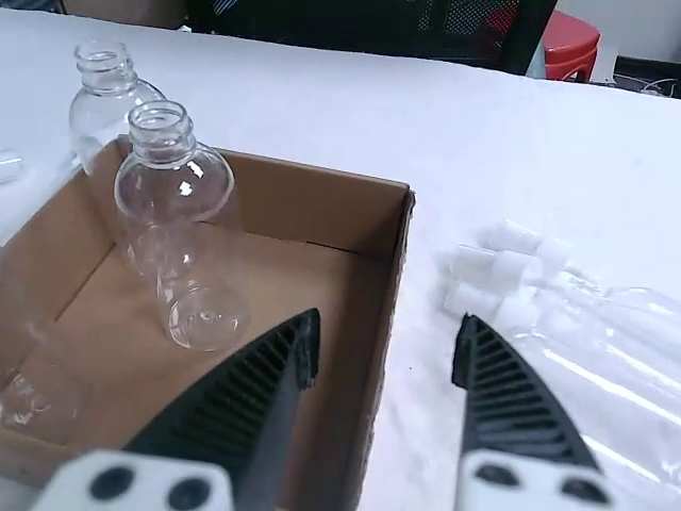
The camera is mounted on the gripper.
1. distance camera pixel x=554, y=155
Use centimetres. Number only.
35.4
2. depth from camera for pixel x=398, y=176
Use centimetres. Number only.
32.6
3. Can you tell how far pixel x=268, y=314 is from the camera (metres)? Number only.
0.241
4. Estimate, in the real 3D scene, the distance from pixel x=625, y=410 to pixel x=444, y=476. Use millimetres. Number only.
92
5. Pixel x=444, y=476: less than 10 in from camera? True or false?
true
